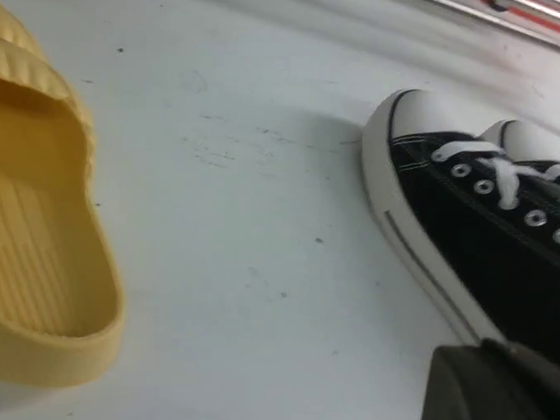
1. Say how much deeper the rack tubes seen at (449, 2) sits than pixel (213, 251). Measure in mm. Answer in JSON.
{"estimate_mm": 378}
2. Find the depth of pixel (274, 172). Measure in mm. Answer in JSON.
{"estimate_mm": 473}
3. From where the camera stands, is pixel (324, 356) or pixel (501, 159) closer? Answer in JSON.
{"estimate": "pixel (324, 356)"}
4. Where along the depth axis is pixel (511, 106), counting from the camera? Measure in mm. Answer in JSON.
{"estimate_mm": 717}
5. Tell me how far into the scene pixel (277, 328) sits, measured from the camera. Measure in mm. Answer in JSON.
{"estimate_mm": 388}
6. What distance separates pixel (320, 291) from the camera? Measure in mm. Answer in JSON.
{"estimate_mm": 423}
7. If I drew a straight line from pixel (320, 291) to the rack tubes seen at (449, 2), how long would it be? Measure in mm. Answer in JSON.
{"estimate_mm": 461}
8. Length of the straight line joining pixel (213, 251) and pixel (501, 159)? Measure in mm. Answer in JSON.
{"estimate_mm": 200}
